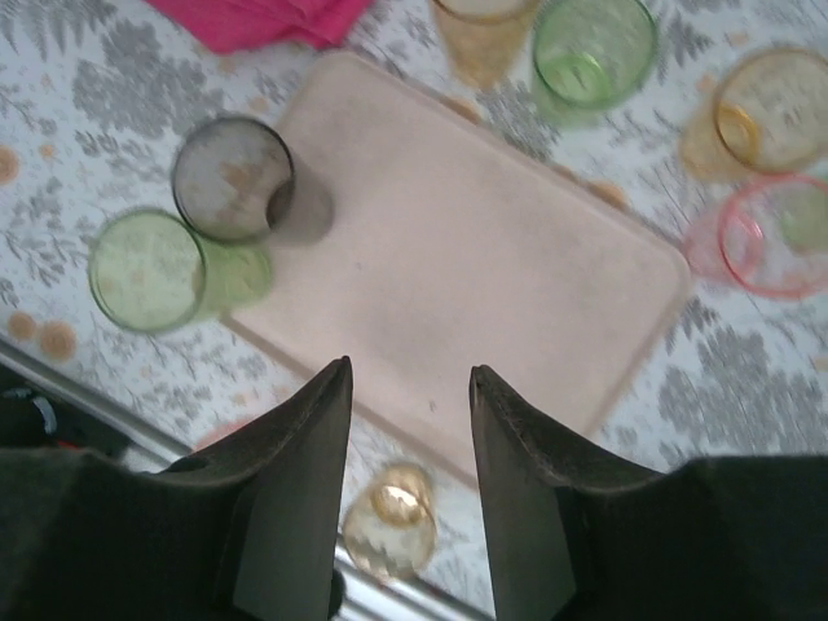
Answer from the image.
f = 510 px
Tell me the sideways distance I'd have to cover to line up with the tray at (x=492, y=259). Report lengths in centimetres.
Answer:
6.7 centimetres right, approximately.
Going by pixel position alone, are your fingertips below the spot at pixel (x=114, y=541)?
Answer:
No.
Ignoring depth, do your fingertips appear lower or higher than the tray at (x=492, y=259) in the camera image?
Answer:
In the camera image, the fingertips appear lower than the tray at (x=492, y=259).
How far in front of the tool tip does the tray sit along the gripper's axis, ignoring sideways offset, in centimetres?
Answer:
23.9 centimetres or so.
